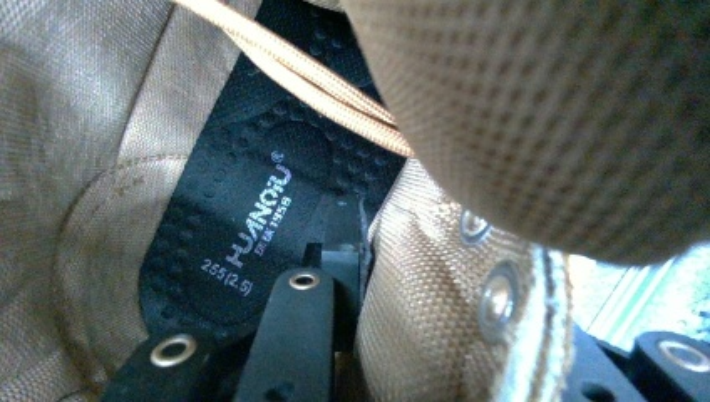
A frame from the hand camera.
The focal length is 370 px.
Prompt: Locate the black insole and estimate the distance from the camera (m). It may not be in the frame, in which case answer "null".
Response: (243, 226), 0.128 m

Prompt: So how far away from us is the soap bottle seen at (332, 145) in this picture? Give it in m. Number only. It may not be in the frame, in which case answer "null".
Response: null

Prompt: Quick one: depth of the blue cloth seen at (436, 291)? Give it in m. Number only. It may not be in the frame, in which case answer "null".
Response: null

